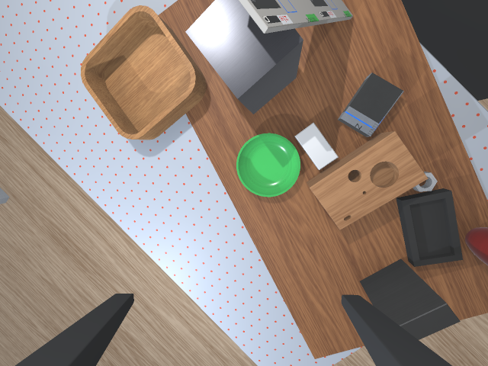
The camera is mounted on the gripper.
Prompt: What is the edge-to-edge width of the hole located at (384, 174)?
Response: ~35mm.

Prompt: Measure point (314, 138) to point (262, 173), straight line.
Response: ~94mm.

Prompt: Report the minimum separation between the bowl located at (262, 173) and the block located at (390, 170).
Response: ~17mm.

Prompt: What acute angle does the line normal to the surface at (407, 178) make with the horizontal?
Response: ~90°.

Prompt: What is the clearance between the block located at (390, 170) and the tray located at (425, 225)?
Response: ~20mm.

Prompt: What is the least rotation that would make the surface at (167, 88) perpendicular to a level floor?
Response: ~90°.

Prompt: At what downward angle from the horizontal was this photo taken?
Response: ~76°.

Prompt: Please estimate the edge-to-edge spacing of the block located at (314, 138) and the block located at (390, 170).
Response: ~7mm.

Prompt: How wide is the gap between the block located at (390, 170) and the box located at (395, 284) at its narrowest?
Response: ~107mm.

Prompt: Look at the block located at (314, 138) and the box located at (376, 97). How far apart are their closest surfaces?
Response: ~31mm.

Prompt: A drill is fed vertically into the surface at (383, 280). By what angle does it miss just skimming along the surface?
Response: ~0°.

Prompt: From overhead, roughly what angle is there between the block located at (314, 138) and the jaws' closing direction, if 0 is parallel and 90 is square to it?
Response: ~52°.

